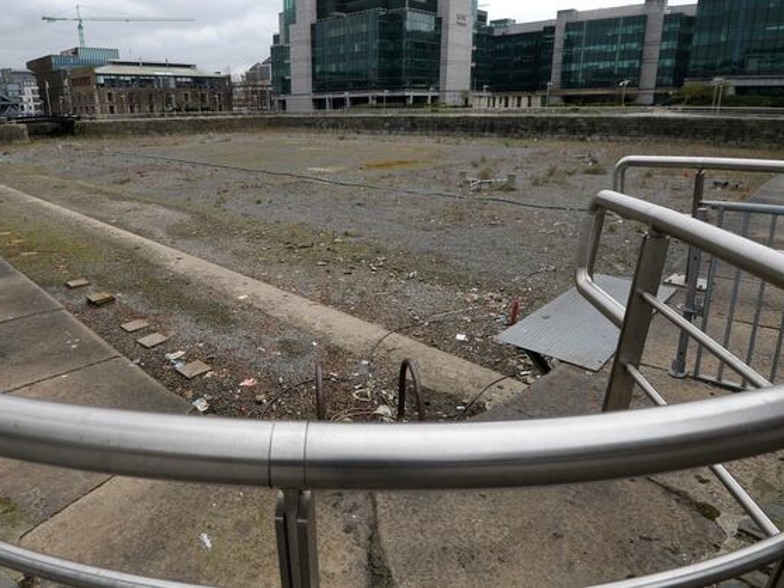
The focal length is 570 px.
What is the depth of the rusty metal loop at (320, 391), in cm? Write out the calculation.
Edge pixels: (320, 364), (321, 420)
True span ≈ 33.7 cm
Span in the image = √((321 − 320)² + (420 − 364)²) = 56 px
Distance = focal length × true span / span in the image = 570 × 33.7 / 56 = 343.0 cm
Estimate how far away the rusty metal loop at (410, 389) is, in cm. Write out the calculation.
Edge pixels: (405, 358), (405, 419)
True span ≈ 37.3 cm
Span in the image = 419 − 358 = 61 px
Distance = focal length × true span / span in the image = 570 × 37.3 / 61 = 348.5 cm
